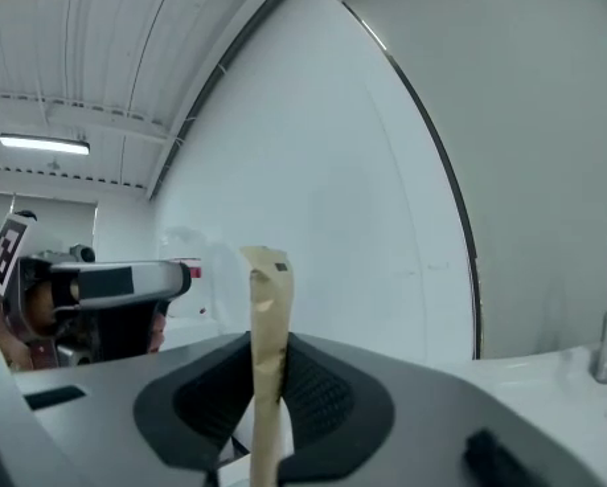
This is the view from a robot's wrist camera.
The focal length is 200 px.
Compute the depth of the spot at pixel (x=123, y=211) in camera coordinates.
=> 271 centimetres.
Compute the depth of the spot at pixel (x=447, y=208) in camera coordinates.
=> 38 centimetres.
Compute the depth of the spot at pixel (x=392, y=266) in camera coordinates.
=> 46 centimetres.
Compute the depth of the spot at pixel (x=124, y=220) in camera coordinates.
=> 271 centimetres.
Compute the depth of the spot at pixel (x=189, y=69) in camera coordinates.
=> 123 centimetres.
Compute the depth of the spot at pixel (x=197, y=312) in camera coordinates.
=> 95 centimetres.
